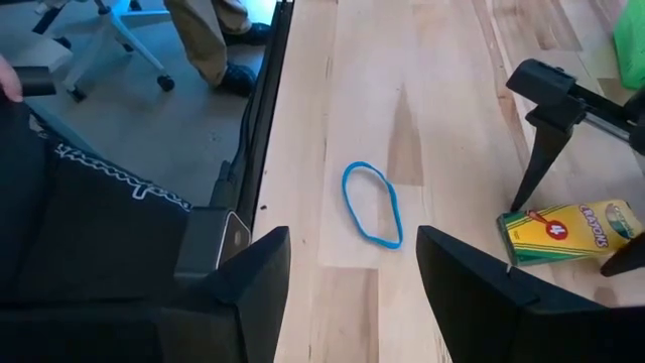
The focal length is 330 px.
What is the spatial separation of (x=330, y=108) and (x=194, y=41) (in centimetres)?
112.6

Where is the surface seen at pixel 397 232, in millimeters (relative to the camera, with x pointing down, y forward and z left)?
(39, 248, -52)

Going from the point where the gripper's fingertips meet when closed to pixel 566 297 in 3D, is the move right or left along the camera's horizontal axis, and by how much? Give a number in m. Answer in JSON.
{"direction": "right", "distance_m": 0.034}

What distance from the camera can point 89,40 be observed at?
1.62 m

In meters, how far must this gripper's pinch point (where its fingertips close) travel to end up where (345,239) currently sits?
0.14

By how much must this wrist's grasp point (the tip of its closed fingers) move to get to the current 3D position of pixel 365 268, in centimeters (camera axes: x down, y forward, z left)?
(4.5, 12.6, -1.6)

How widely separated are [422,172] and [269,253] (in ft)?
0.71

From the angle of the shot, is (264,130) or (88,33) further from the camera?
(88,33)

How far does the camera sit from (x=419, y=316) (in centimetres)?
21.9

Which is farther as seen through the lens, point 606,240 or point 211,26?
point 211,26

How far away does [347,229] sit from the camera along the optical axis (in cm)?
25.0

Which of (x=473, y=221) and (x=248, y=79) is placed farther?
(x=248, y=79)

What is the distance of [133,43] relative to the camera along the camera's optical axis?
4.739 feet

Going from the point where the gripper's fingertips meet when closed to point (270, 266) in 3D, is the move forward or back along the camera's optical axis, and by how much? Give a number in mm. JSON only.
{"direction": "back", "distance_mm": 32}

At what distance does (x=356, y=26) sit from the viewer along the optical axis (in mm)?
368

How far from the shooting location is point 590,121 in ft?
0.72

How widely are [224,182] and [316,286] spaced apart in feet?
0.32

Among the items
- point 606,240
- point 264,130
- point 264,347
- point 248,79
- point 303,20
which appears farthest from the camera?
point 248,79

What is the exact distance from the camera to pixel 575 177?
0.27m

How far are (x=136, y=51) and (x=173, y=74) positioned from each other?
27.2 cm

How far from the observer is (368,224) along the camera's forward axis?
252mm

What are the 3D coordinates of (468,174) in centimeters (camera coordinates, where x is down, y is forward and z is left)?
(-0.5, 27.2, -11.6)

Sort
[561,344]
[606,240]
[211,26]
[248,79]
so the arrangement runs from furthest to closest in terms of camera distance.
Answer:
[248,79], [211,26], [606,240], [561,344]

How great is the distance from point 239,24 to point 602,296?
160.5cm

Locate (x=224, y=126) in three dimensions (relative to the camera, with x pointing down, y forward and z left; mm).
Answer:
(-224, 1339, 430)

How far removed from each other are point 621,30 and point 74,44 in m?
2.10

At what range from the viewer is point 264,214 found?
0.844 feet
